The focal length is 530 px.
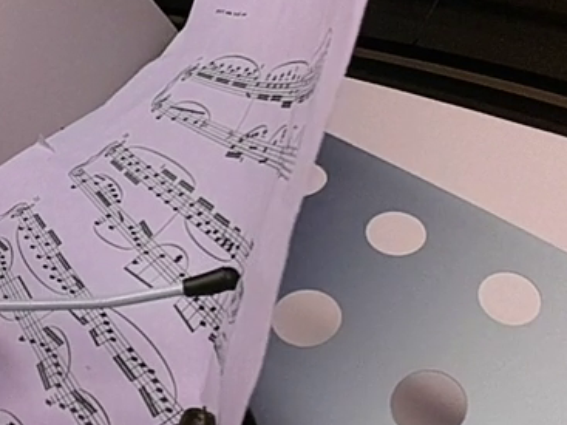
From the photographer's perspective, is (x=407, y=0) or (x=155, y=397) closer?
(x=155, y=397)

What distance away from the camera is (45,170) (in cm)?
22.0

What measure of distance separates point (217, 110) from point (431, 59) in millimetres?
2543

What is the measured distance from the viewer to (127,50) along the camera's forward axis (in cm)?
73.6

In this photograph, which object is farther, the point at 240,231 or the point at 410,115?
the point at 410,115

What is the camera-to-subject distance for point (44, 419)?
12.8 centimetres

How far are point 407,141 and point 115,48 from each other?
0.442m

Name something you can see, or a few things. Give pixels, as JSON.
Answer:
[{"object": "desk", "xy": [476, 374]}]

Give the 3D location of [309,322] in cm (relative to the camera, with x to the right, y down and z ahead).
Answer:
(0.8, 3.3, 15.7)

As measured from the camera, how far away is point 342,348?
0.491ft

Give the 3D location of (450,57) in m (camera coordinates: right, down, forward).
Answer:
(0.845, -0.745, 2.476)

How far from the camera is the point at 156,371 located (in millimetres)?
139

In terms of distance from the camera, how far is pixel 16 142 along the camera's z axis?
653mm

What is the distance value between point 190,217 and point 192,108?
0.185 ft

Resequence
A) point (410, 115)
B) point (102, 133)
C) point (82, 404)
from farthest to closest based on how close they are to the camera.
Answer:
point (410, 115) > point (102, 133) > point (82, 404)

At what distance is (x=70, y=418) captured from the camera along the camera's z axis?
0.423 ft

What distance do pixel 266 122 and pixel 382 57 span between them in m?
2.597

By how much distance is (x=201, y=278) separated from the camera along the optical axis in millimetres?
153
